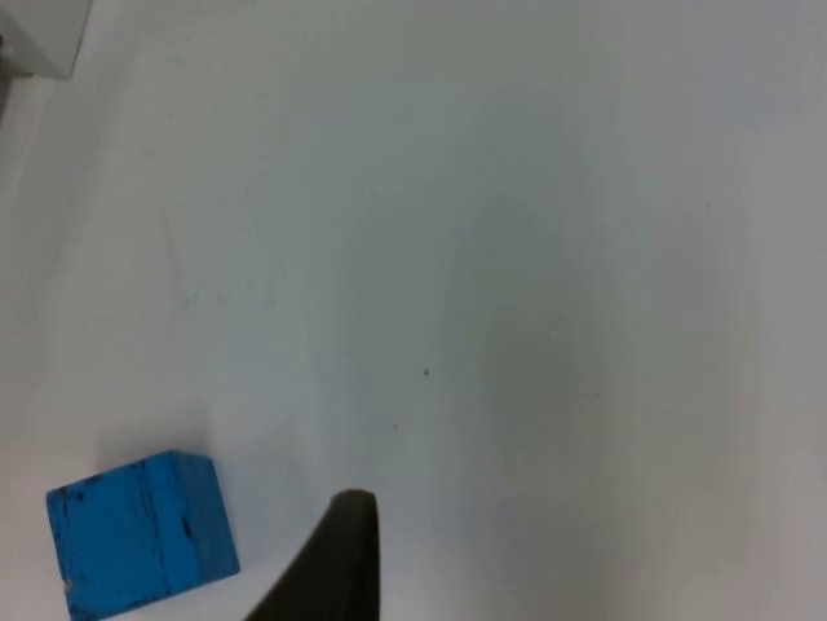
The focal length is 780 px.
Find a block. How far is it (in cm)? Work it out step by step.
Location: (140, 531)
Edges: (58, 560), (225, 505)
Size in the image = sqrt((225 - 58)^2 + (560 - 505)^2) = 176 px
Physical size ≈ 6.6 cm
Depth = focal length * physical size / size in the image = 780 * 6.6 / 176 = 29.2 cm
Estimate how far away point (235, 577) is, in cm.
32.5
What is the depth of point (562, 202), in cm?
35.8
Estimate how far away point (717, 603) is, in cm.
31.3
